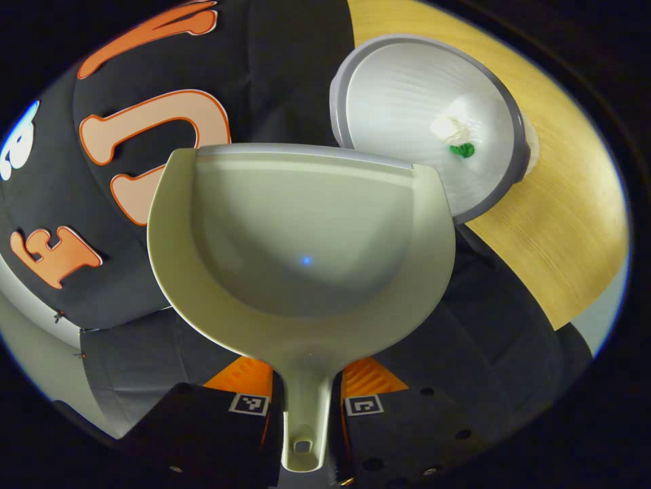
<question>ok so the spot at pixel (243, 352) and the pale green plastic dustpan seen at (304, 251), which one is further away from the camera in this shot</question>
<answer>The pale green plastic dustpan seen at (304, 251)</answer>
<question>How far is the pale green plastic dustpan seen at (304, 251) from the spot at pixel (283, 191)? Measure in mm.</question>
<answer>Approx. 36mm</answer>
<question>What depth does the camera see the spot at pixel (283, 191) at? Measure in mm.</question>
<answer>Approx. 104mm</answer>
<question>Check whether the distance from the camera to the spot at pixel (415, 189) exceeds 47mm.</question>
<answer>Yes</answer>
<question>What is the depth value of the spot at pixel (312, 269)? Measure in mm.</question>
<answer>Approx. 114mm</answer>
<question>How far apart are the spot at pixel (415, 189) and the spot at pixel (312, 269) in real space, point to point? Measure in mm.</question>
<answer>Approx. 79mm</answer>
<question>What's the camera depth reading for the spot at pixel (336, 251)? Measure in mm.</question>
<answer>Approx. 113mm</answer>
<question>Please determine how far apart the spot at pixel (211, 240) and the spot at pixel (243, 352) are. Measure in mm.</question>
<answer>Approx. 68mm</answer>
